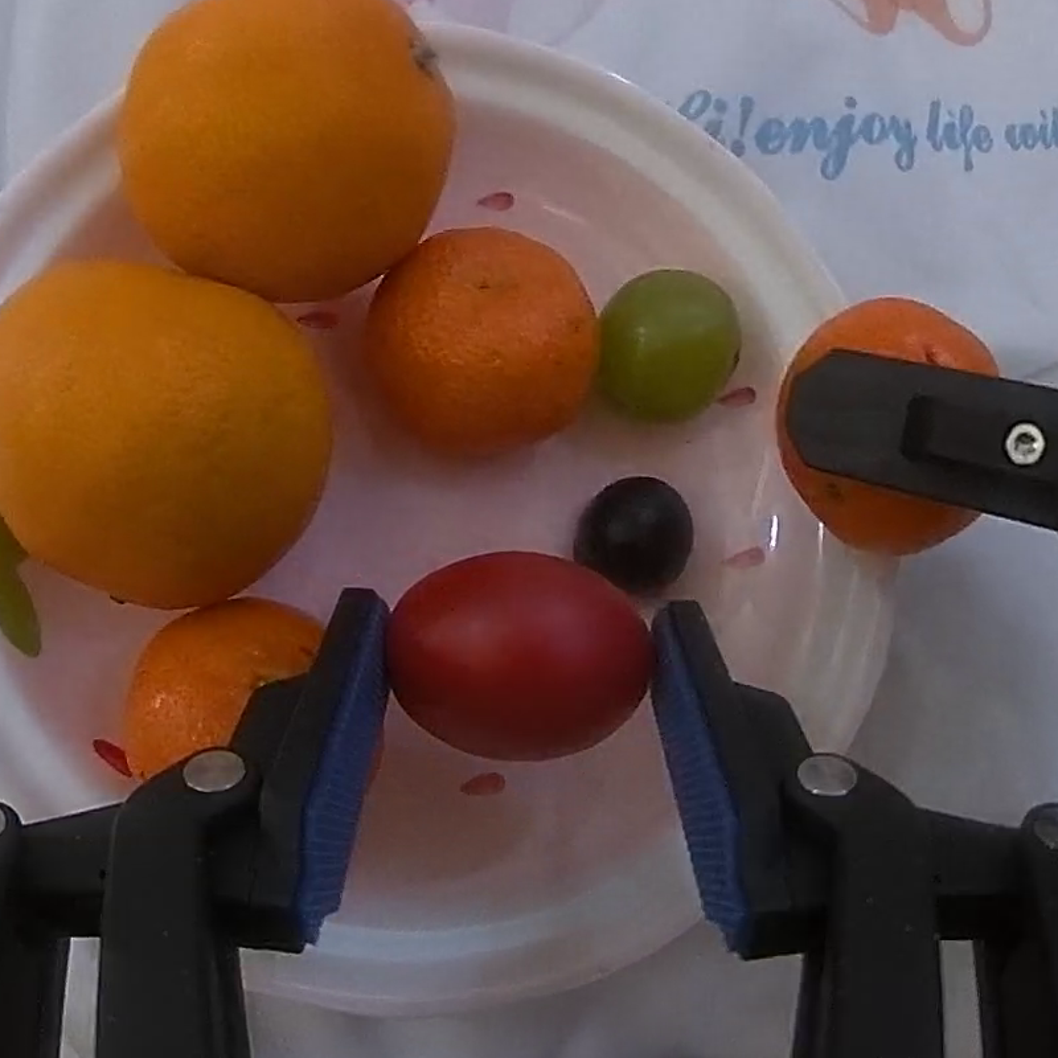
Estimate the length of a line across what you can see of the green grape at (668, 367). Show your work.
Actual size ≈ 3.1 cm
Opposite edges: (666, 422), (674, 270)
Size in pixels = √((674 - 666)² + (422 - 270)²) = 152 px
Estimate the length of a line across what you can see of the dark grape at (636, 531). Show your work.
Actual size ≈ 2.4 cm
Opposite edges: (588, 501), (686, 563)
Size in pixels = √((686 - 588)² + (563 - 501)²) = 116 px
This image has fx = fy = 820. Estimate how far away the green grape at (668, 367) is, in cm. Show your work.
Depth = focal length × actual size / size in pixels = 820 × 3.1 / 152 = 16.7 cm
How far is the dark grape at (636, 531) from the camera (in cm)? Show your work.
Depth = focal length × actual size / size in pixels = 820 × 2.4 / 116 = 17.0 cm
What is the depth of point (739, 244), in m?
0.177
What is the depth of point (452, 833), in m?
0.141
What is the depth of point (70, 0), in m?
0.161
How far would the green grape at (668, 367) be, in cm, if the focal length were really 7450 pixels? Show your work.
Depth = focal length × actual size / size in pixels = 7450 × 3.1 / 152 = 151.9 cm
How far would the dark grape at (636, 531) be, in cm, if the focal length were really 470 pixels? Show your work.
Depth = focal length × actual size / size in pixels = 470 × 2.4 / 116 = 9.7 cm
